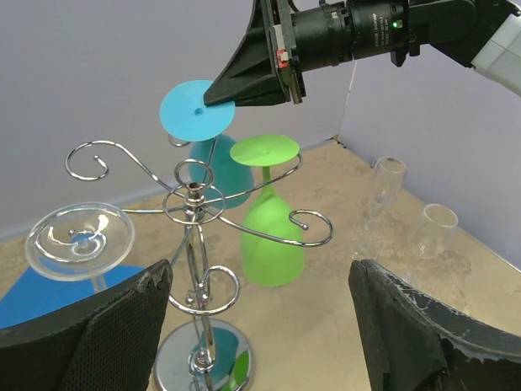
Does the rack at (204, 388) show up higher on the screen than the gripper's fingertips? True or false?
False
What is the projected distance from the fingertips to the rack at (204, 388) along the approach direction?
Around 6.8 cm
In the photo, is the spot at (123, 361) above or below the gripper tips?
Below
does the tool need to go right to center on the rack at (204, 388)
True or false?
False
